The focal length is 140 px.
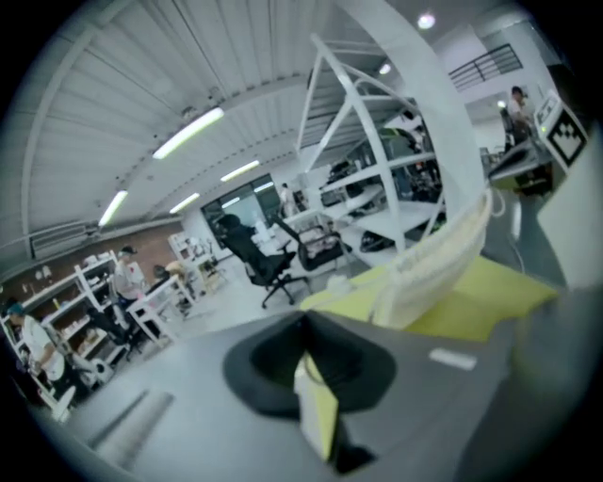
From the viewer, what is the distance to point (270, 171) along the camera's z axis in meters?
4.78

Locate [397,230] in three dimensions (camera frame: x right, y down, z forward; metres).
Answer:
(0.566, -0.071, 0.766)

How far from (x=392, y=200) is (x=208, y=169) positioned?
4.55 metres

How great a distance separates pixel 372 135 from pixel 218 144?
11.135ft

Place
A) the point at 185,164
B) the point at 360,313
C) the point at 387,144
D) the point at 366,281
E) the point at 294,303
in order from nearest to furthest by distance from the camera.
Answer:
the point at 360,313, the point at 366,281, the point at 387,144, the point at 294,303, the point at 185,164

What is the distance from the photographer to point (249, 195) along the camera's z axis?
480.2 cm

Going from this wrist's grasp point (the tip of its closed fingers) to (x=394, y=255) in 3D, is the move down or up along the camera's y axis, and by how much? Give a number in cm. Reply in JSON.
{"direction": "down", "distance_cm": 8.7}

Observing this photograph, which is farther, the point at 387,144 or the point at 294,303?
the point at 294,303

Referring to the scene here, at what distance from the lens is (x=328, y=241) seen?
141.3 centimetres

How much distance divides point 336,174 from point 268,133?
269.0cm

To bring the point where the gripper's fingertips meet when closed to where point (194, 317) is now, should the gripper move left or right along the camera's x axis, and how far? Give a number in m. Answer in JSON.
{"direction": "left", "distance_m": 1.919}

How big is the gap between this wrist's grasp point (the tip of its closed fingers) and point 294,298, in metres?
1.60

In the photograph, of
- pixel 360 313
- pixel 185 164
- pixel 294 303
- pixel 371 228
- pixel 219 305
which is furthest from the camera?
pixel 185 164

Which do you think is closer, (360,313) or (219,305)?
(360,313)

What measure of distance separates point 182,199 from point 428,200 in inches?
225.64

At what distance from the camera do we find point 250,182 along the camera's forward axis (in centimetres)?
471.7

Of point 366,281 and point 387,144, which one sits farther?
point 387,144

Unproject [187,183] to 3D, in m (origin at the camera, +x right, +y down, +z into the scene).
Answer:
(-3.465, -1.757, 3.344)

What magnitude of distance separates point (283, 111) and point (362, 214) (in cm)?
286.4

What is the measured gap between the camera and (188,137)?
1.79m

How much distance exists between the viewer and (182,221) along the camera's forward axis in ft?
14.98

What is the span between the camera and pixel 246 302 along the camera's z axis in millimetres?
1910

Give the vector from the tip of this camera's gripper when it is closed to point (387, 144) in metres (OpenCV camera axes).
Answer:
(0.546, -0.697, 0.633)

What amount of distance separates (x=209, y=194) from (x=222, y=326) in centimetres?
482.9

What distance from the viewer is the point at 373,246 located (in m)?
1.47

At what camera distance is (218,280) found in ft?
11.23

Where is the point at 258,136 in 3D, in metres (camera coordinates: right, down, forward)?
(-1.131, -2.659, 3.012)
